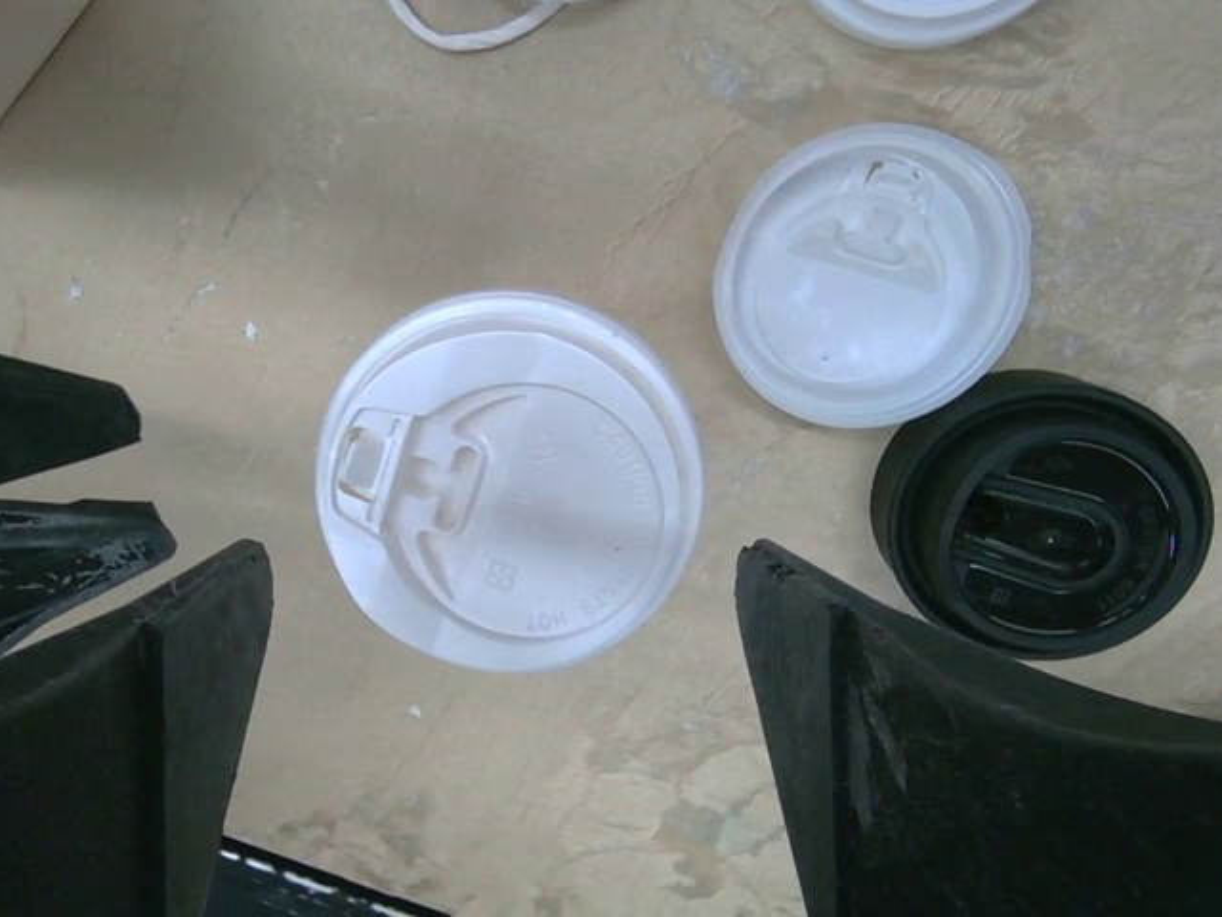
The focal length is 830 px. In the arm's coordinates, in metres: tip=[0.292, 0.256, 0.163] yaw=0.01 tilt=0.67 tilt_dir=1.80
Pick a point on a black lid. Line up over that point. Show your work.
Black lid: at (1043, 511)
Where the gripper would land: (530, 505)
Offset right in the image ≈ 0.141 m
Offset up in the image ≈ -0.020 m
Image right, in the arm's axes = (cos(yaw), sin(yaw)) = (cos(0.01), sin(0.01)) = (1.000, 0.010)
Image up, in the arm's axes = (-sin(yaw), cos(yaw)) = (-0.010, 1.000)
Move = offset right * image right + offset up * image up = 0.141 * (1.000, 0.010) + (-0.020) * (-0.010, 1.000) = (0.141, -0.019) m
Target = tip + move = (0.292, 0.256) + (0.141, -0.019) = (0.433, 0.237) m
Length of the move = sqrt(0.141^2 + (-0.019)^2) = 0.142 m
Lined up already (within 0.02 m)? 0.142 >= 0.02, so no
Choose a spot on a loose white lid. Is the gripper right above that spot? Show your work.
Loose white lid: at (869, 272)
Where the gripper would land: (530, 505)
Offset right in the image ≈ 0.092 m
Offset up in the image ≈ 0.048 m
Image right, in the arm's axes = (cos(yaw), sin(yaw)) = (cos(0.01), sin(0.01)) = (1.000, 0.010)
Image up, in the arm's axes = (-sin(yaw), cos(yaw)) = (-0.010, 1.000)
Move = offset right * image right + offset up * image up = 0.092 * (1.000, 0.010) + 0.048 * (-0.010, 1.000) = (0.092, 0.049) m
Target = tip + move = (0.292, 0.256) + (0.092, 0.049) = (0.384, 0.305) m
Length of the move = sqrt(0.092^2 + 0.049^2) = 0.104 m
Lined up (within 0.02 m)? 0.104 >= 0.02, so no
